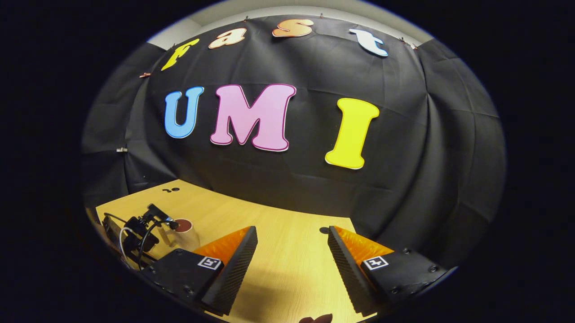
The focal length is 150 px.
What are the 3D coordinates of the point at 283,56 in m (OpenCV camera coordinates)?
(-0.021, -0.546, 0.468)

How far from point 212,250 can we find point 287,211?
23.36 inches

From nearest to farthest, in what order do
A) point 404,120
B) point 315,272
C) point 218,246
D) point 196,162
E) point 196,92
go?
1. point 218,246
2. point 315,272
3. point 404,120
4. point 196,92
5. point 196,162

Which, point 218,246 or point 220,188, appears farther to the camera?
point 220,188

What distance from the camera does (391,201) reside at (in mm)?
552

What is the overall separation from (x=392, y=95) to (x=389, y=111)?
9.8cm

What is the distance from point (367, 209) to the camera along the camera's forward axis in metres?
0.584

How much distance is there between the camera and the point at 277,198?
661 millimetres

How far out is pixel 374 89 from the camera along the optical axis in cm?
45.1

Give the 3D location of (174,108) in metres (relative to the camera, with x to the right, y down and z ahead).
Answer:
(-0.635, -0.358, 0.556)

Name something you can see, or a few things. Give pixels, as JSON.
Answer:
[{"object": "black cloth wall", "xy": [427, 179]}]

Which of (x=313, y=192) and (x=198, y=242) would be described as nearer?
(x=198, y=242)

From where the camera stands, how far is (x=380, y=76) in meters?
0.428

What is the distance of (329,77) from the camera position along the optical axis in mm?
469

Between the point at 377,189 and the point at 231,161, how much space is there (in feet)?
2.245

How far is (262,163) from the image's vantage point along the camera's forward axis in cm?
61.5

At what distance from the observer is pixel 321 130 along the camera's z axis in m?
0.534

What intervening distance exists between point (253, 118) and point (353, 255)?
596 mm
